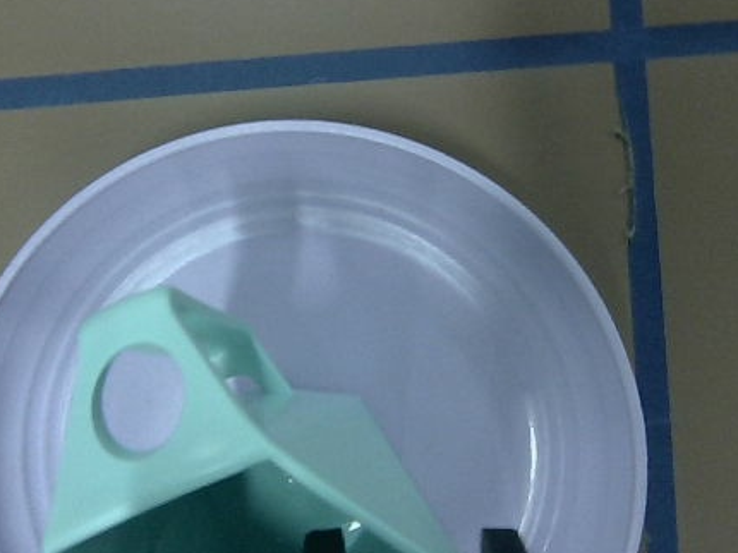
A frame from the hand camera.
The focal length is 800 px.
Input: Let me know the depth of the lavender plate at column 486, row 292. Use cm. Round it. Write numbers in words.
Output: Twenty-four centimetres.
